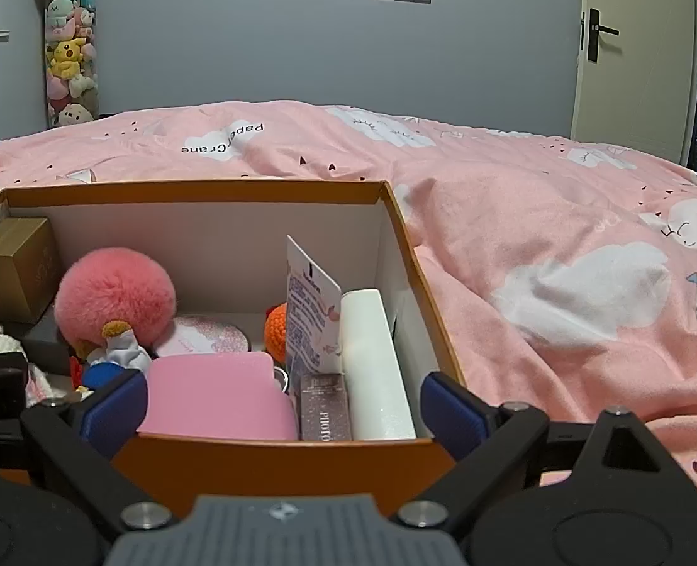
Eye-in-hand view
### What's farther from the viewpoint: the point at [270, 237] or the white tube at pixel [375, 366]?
It's the point at [270, 237].

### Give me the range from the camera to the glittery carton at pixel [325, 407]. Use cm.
Somewhere near 21.7 cm.

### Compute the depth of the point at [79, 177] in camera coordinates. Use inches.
Depth: 21.8 in.

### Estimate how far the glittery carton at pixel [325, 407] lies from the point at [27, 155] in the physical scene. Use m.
0.759 m

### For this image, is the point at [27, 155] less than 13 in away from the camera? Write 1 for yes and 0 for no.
0

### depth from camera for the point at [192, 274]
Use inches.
Roughly 13.2 in.

